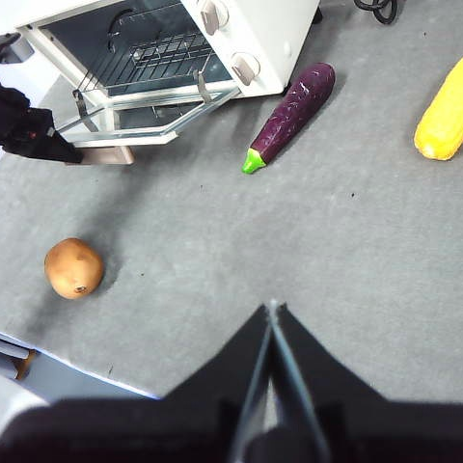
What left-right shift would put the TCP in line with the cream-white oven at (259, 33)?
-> Left: 0.7 inches.
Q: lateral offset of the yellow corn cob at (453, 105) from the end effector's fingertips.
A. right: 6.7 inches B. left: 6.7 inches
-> A
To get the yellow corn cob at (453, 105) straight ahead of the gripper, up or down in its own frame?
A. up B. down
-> A
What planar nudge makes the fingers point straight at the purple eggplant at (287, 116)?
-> Right: 0.6 inches, up: 0.4 inches.
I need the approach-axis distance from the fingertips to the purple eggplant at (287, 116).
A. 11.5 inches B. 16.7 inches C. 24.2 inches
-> B
